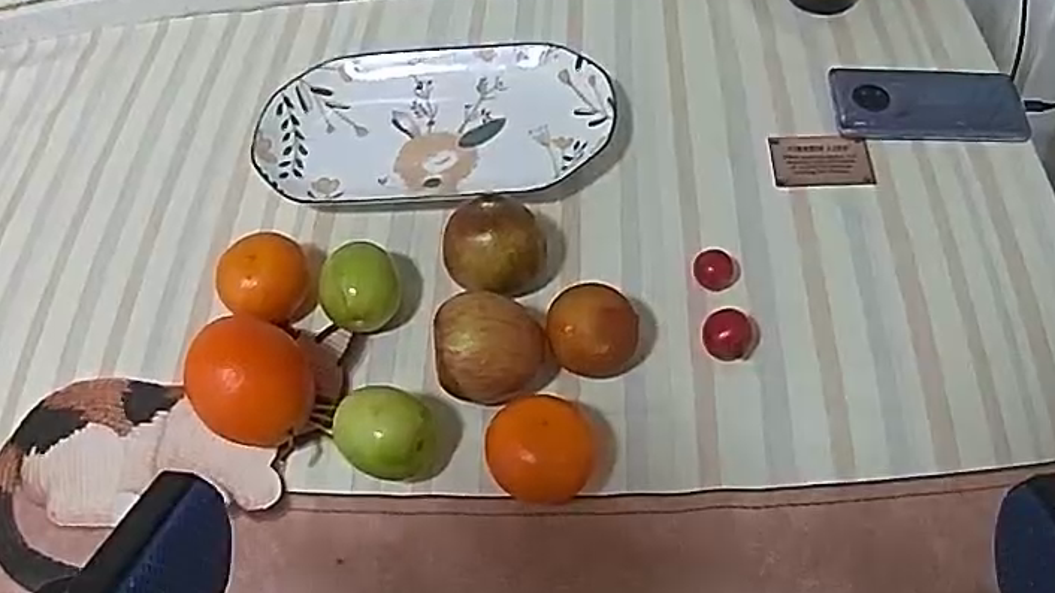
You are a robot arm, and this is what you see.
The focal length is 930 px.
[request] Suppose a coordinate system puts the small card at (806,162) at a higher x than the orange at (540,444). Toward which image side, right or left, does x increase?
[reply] Right.
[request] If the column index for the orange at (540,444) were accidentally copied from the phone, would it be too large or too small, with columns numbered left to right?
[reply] Too large.
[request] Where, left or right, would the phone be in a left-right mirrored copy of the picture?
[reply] Left.
